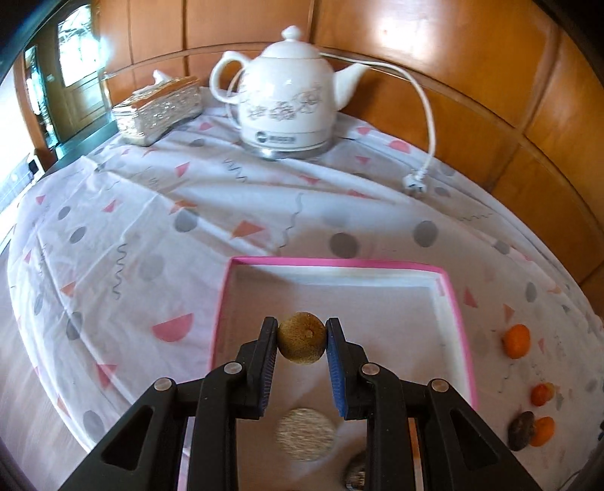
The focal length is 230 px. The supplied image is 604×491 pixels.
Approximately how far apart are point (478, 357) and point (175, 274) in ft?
1.005

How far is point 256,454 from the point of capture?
0.376 feet

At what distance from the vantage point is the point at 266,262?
17.6 cm

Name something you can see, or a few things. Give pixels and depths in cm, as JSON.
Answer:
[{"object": "kiwi", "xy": [302, 338], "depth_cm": 10.2}, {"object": "pink-rimmed box", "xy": [451, 302], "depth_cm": 16.6}, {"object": "white kettle", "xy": [281, 94], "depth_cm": 23.2}]

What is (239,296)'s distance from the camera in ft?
0.588

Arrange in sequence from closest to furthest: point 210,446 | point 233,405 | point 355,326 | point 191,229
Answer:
point 210,446 → point 233,405 → point 355,326 → point 191,229

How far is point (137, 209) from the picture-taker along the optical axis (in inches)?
9.10

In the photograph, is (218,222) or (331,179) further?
(331,179)

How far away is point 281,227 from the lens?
23.1cm

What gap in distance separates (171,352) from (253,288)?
0.086 m

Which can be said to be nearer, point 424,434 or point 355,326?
point 424,434

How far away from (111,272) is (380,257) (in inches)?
11.04

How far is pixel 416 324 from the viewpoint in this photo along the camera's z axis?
7.06 inches

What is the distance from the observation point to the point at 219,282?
0.191 metres

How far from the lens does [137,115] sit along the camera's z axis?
275 mm

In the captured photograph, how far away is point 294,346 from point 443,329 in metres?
0.150

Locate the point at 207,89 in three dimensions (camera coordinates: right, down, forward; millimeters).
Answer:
(-235, -438, 428)

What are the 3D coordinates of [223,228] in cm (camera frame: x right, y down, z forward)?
(-7.7, -3.5, 22.1)
